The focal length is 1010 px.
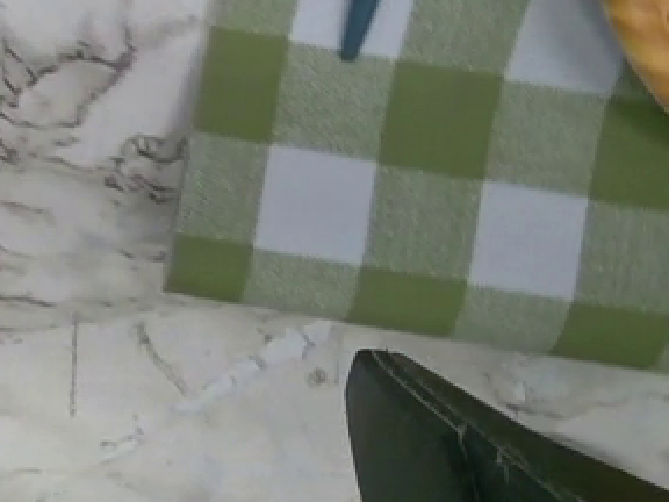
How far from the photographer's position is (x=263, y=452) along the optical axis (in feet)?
0.925

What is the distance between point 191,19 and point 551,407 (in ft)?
0.469

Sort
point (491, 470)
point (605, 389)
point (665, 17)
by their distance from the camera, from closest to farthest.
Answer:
point (491, 470) < point (665, 17) < point (605, 389)

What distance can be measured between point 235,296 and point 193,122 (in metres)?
0.041

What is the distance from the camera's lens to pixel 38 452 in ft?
0.892

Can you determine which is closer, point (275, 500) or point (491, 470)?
point (491, 470)

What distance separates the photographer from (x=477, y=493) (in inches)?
4.21

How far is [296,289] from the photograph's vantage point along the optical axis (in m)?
0.235

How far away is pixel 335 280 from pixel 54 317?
0.075 meters

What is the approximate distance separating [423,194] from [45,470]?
0.426ft

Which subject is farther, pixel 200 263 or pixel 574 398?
pixel 574 398

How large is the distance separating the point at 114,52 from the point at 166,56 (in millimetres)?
12

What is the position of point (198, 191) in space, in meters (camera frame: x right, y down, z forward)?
(-0.031, -0.013, 0.228)

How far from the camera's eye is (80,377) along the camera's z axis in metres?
0.264

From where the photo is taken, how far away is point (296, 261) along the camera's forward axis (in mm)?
233

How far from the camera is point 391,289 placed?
0.240 metres

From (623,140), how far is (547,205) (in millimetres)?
23

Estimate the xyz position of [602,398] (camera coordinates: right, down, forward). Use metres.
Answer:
(0.069, 0.039, 0.289)

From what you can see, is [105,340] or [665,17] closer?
[665,17]

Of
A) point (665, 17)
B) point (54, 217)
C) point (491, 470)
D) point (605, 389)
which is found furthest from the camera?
point (605, 389)

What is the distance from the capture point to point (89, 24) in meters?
0.225

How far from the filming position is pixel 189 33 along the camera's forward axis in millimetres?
229

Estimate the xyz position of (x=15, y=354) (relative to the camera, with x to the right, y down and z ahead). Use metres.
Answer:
(-0.085, 0.028, 0.257)
